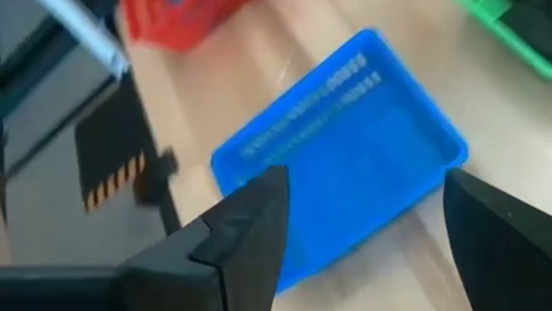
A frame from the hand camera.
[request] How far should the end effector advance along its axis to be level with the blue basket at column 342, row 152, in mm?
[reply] about 193 millimetres
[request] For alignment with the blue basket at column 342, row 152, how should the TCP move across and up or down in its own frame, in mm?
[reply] left: 2 millimetres, down: 87 millimetres
